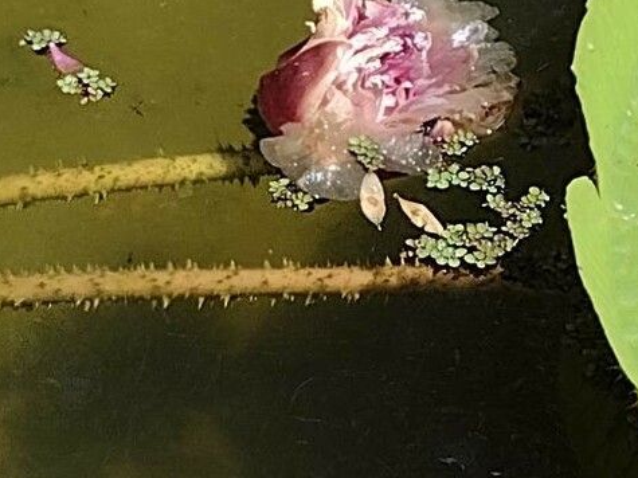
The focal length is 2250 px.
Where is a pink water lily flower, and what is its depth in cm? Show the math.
Location: (382, 85)
Edge pixels: (261, 144), (494, 36)
Span in pixels = √((494 − 261)² + (144 − 36)²) = 257 px
Actual span ≈ 18.7 cm
Depth = focal length × actual span / span in pixels = 2250 × 18.7 / 257 = 163.7 cm
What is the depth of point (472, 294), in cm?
157.7
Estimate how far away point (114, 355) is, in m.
1.564
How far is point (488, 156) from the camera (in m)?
1.647
